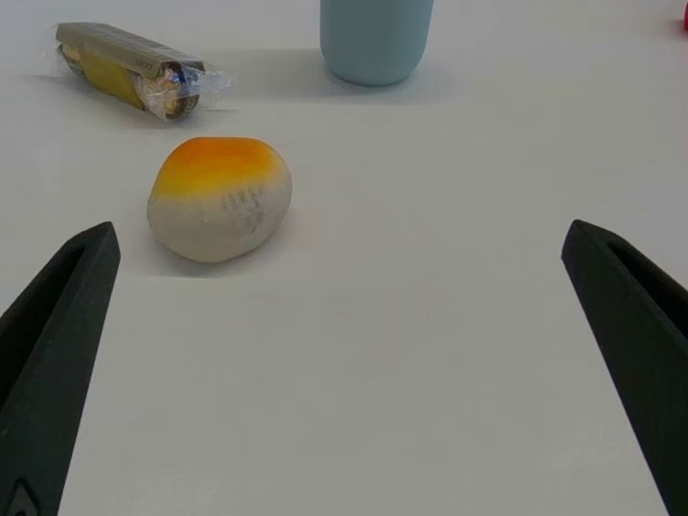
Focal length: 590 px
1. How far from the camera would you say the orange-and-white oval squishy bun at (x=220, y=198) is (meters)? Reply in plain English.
From where the picture was taken, the orange-and-white oval squishy bun at (x=220, y=198) is about 0.240 m away.
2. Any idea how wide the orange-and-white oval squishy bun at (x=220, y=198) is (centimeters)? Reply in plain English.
In reality, the orange-and-white oval squishy bun at (x=220, y=198) is 6.0 cm wide.
